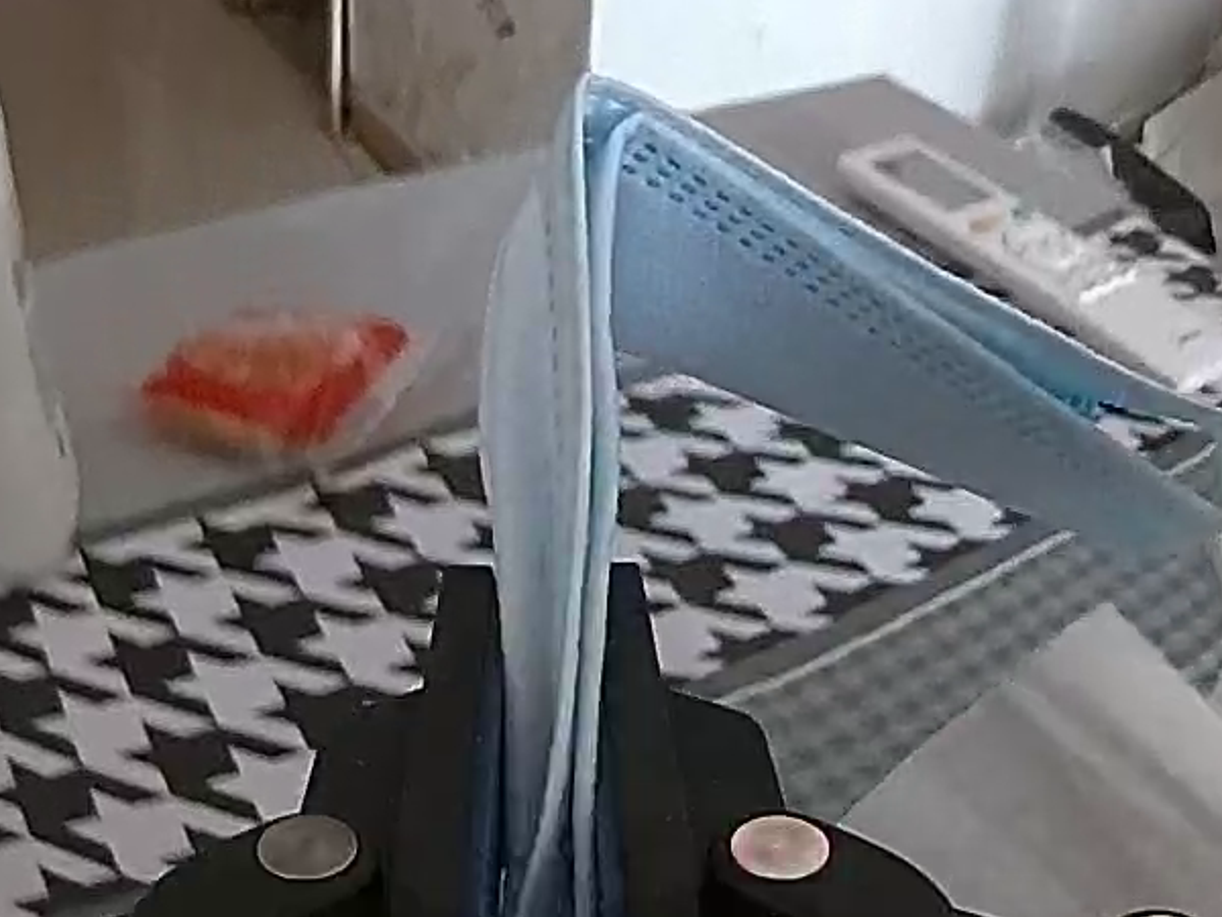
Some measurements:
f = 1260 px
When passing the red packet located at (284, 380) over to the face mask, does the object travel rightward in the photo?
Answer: yes
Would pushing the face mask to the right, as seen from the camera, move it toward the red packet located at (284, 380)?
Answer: no
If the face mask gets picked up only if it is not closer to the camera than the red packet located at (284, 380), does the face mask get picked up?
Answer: no
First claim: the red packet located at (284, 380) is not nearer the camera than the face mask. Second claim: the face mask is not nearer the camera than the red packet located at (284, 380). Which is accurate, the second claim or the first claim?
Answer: the first claim
